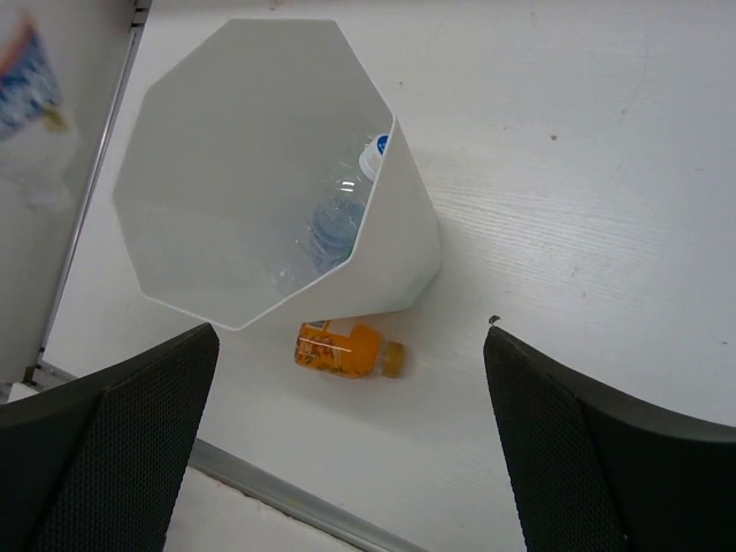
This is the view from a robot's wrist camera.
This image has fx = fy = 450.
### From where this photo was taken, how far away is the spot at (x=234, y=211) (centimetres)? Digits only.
40.5

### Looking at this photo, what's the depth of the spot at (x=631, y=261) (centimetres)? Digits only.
45.6

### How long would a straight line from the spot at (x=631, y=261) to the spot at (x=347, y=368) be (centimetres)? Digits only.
31.6

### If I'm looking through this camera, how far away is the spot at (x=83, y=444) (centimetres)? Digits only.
8.2

